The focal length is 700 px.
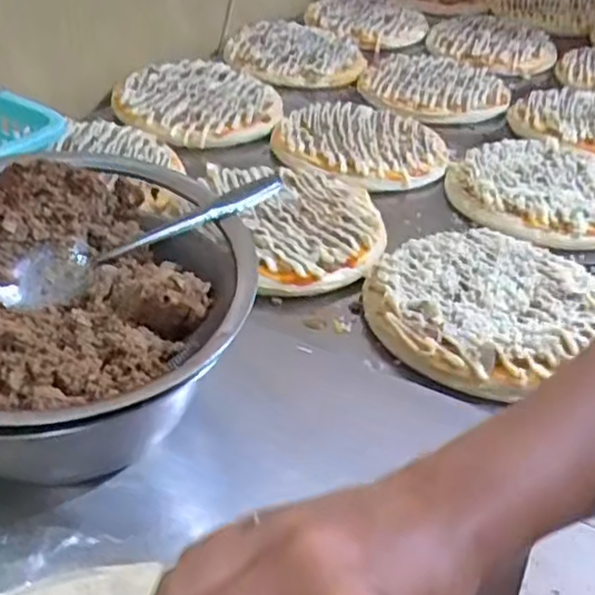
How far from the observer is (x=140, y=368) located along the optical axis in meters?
0.336

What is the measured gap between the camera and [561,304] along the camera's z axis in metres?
0.549

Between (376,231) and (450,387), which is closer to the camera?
(450,387)

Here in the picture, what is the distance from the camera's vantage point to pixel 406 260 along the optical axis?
584mm

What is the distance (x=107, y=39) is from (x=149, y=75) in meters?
0.065

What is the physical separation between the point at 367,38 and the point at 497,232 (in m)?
0.559

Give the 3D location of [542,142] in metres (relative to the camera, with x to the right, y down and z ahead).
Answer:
(0.279, -0.177, 0.792)

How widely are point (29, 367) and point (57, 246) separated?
9.7cm

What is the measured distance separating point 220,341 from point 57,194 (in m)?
0.149

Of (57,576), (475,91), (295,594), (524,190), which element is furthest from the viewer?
(475,91)

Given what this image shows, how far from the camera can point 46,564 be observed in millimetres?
296

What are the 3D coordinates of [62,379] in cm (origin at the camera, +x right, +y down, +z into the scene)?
(-11.1, 3.9, 33.0)

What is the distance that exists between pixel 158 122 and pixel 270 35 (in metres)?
0.318

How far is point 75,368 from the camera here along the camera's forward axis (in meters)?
0.336

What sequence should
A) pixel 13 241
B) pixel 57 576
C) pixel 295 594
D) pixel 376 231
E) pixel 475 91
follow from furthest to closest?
1. pixel 475 91
2. pixel 376 231
3. pixel 13 241
4. pixel 57 576
5. pixel 295 594

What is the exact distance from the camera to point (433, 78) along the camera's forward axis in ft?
3.105

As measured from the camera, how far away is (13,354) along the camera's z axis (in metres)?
0.338

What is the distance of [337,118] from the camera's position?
0.820 meters

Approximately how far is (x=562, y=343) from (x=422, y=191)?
0.275 metres

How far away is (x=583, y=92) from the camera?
36.61 inches

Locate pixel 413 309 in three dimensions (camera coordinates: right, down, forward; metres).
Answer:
(0.088, 0.009, 0.528)

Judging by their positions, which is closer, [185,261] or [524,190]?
[185,261]

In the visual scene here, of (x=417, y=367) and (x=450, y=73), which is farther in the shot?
(x=450, y=73)
